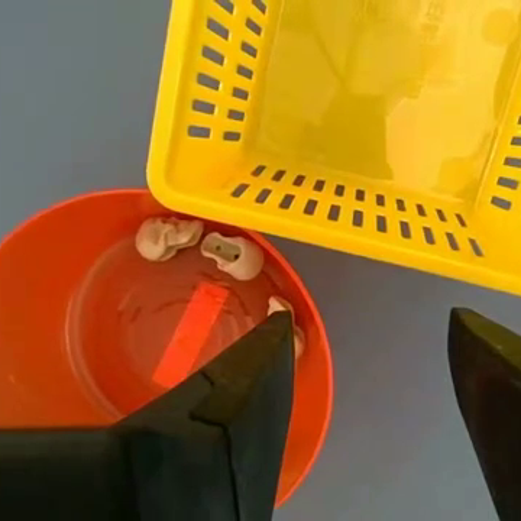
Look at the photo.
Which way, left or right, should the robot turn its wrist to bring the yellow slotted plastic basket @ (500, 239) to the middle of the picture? right
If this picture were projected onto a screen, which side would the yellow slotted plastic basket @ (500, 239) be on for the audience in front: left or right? right
